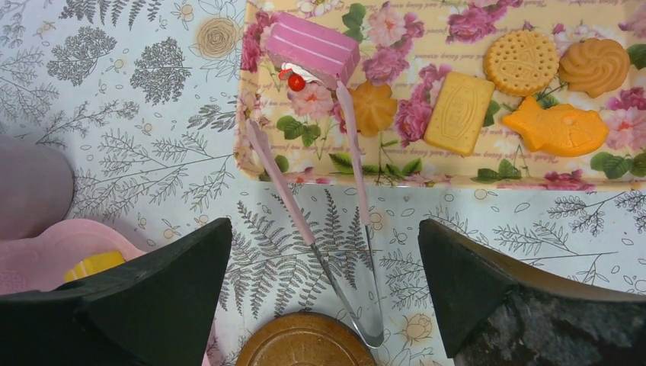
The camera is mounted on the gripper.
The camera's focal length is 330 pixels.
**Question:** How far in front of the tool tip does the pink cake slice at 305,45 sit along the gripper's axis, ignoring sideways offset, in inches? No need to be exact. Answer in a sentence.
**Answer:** Looking down the gripper's axis, the fingertips are behind the pink cake slice at 305,45 by 6 in.

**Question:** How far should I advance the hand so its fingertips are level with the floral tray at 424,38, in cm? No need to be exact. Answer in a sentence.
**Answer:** The axial distance from the jaws to the floral tray at 424,38 is 17 cm.

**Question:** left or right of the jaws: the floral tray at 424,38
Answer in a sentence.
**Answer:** The lateral correction needed for the floral tray at 424,38 is to the right.

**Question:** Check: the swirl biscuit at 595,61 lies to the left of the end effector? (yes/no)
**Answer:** no

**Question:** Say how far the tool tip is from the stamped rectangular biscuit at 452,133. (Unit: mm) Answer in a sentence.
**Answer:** Distance from the claw tips to the stamped rectangular biscuit at 452,133 is estimated at 136 mm.

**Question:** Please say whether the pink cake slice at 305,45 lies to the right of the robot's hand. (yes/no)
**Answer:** no

